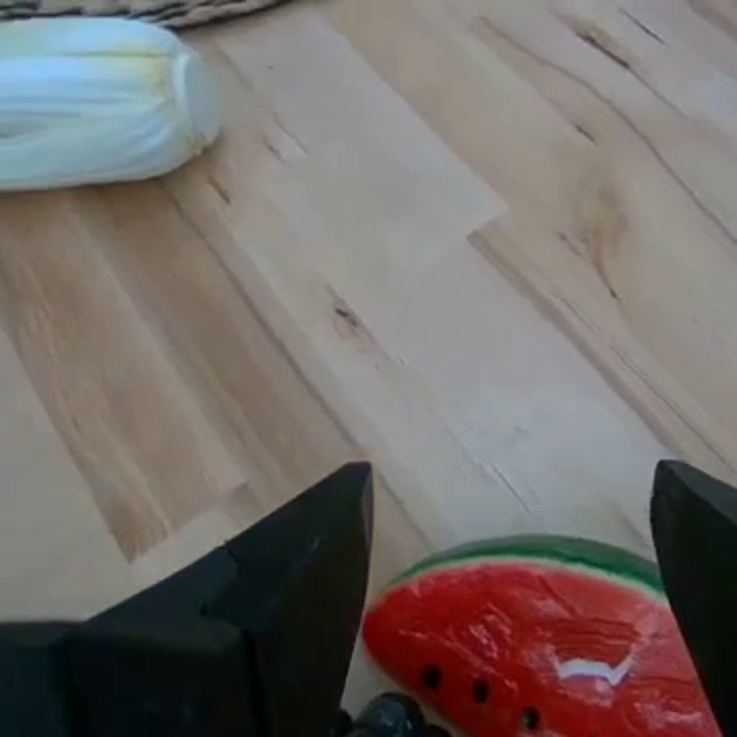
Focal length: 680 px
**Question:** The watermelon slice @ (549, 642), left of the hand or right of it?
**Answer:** right

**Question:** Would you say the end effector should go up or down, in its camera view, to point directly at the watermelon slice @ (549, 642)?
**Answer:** down

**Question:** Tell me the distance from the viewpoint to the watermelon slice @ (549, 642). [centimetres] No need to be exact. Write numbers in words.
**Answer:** seventeen centimetres

